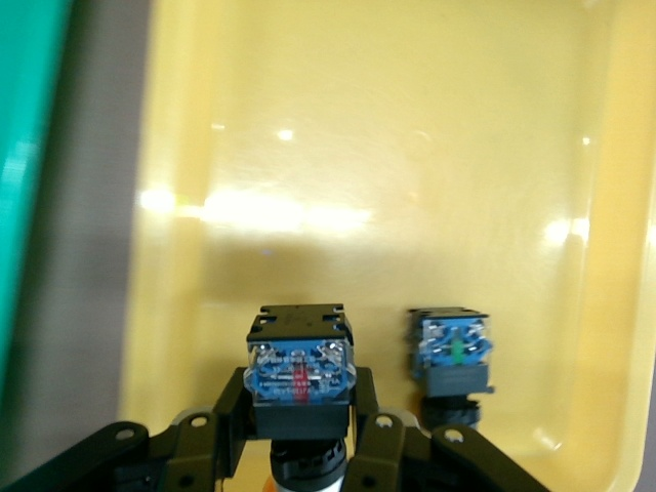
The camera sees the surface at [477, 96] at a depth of 22.1 centimeters.
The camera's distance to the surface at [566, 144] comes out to 23.0 centimeters.
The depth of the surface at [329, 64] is 20.9 centimeters.
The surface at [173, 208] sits 17.7 centimeters from the camera.
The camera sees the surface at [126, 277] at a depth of 19.7 centimeters.
